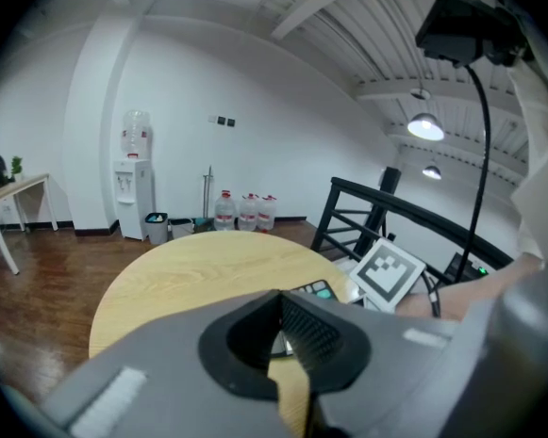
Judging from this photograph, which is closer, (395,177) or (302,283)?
(302,283)

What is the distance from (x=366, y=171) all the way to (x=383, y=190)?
209.9cm

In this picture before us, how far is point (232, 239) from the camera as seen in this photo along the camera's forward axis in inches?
17.32

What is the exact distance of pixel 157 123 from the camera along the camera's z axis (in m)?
1.07

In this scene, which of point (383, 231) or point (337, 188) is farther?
point (383, 231)

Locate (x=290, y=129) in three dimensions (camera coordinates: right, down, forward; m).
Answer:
(0.236, -1.253, 1.795)

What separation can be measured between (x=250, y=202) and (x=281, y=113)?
126.8 centimetres

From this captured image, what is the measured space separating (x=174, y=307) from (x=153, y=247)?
1.44 metres

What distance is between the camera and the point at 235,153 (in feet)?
5.33

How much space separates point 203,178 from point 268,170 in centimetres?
86.3

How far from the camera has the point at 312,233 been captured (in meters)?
2.33

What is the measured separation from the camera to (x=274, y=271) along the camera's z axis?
345mm

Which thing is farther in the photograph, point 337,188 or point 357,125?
point 357,125

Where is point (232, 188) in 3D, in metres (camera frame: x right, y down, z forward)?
(-0.543, -0.398, 1.803)

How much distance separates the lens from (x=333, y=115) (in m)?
1.96

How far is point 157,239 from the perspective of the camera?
1.21 metres

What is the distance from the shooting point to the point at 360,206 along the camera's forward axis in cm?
299.7
